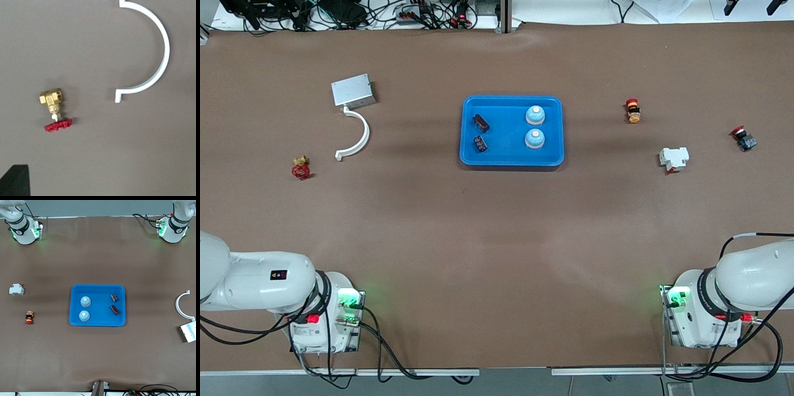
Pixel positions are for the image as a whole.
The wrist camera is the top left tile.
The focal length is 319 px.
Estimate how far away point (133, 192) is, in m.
0.647
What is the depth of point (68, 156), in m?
0.633
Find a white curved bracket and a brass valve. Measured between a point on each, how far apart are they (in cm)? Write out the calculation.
White curved bracket: at (166, 47), depth ≈ 55.5 cm
Brass valve: at (53, 109), depth ≈ 58.7 cm
Gap in the image plane ≈ 23.6 cm
Depth gap = 58.7 − 55.5 = 3.2 cm
Straight-line distance = √(gap in the image plane² + depth gap²) = √(23.6² + 3.2²) = 23.8 cm
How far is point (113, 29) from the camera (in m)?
0.575
